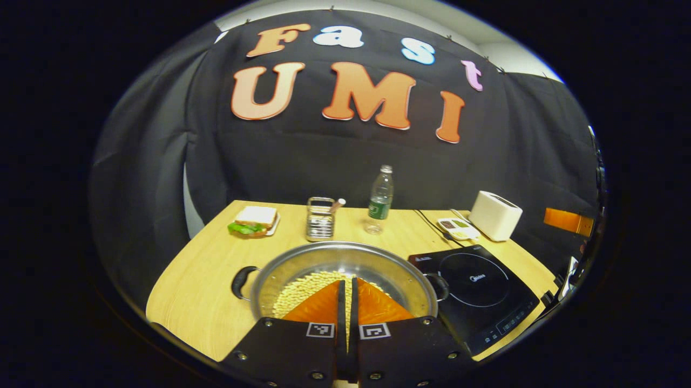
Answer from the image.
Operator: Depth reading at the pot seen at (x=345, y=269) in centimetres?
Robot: Roughly 31.7 centimeters from the viewpoint.
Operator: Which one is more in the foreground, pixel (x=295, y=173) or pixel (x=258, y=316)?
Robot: Pixel (x=258, y=316) is closer.
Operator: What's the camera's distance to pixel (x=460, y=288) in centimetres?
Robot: Roughly 23.0 centimeters.
